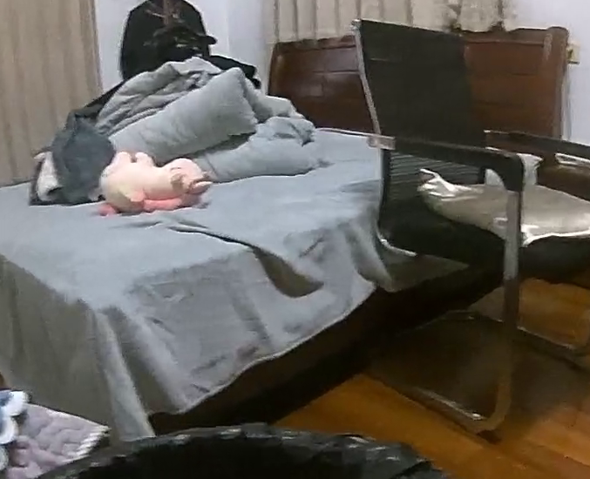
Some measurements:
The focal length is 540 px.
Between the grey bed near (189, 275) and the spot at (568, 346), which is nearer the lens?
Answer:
The grey bed near (189, 275).
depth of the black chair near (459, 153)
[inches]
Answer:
40 in.
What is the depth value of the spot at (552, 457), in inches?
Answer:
39 in.
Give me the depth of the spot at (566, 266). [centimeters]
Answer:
97 cm.
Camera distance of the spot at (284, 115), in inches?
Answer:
77 in.
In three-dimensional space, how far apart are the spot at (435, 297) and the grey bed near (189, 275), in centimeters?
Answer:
88 cm.
